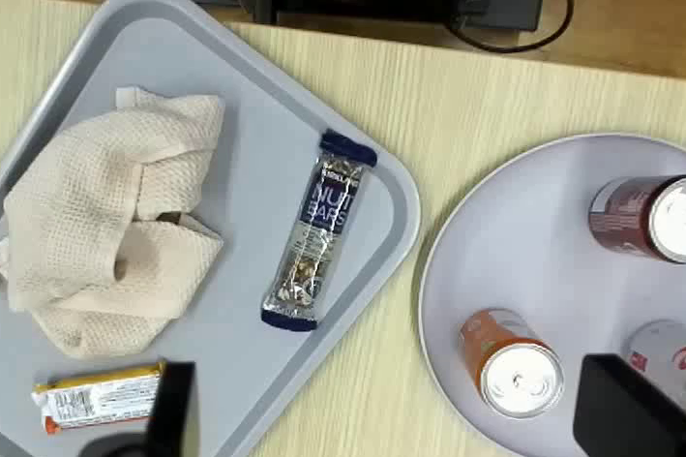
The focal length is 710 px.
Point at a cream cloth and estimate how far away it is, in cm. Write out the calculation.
Pixel: (104, 270)
Opposite edges: (8, 221), (200, 224)
Size in pixels = sqrt((200 - 8)^2 + (224 - 221)^2) = 192 px
Real size ≈ 14.8 cm
Depth = focal length * real size / size in pixels = 710 * 14.8 / 192 = 54.7 cm
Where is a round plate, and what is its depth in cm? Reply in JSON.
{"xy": [517, 256], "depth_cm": 55.6}
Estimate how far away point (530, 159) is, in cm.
53.7
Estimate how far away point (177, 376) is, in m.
0.15
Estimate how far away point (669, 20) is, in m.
1.16
